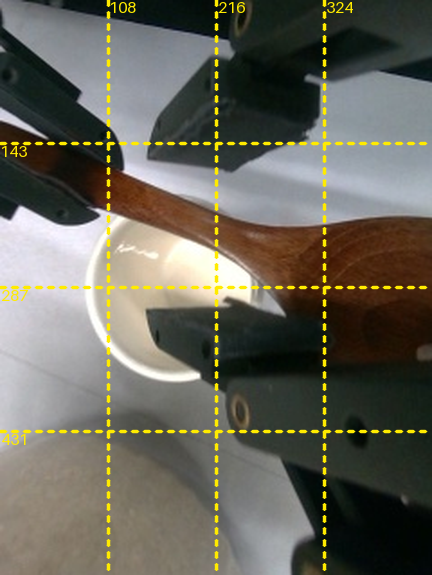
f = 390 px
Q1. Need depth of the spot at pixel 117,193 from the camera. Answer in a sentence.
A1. The spot at pixel 117,193 appears at a camera distance of 11.0 cm.

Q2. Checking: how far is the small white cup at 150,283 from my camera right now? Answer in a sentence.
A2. Seen from the camera, the small white cup at 150,283 lies at a depth of 18.8 cm.

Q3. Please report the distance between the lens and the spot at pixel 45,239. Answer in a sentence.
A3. Along the camera's viewing axis, the spot at pixel 45,239 is 22.0 cm out.

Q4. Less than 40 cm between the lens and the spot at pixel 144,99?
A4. Yes.

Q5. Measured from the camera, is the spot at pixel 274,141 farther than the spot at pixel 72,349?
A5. No.

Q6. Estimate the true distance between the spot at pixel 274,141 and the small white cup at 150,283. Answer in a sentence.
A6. The distance of the spot at pixel 274,141 from the small white cup at 150,283 is about 10.9 cm.

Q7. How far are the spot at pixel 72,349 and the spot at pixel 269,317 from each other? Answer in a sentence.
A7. Measured in 3D, the distance from the spot at pixel 72,349 to the spot at pixel 269,317 is 16.1 cm.

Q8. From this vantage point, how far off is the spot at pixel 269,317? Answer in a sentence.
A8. From the viewpoint of this photo, the spot at pixel 269,317 is 9.1 cm away.

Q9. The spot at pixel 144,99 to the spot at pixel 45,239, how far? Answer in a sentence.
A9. distance from the spot at pixel 144,99 to the spot at pixel 45,239 is roughly 9.6 cm

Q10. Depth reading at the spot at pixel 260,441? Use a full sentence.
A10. The distance from the camera to the spot at pixel 260,441 comes out to 7.4 cm.

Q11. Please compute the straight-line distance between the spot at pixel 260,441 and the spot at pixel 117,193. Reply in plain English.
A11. Straight-line distance, the spot at pixel 260,441 to the spot at pixel 117,193: 7.5 cm.

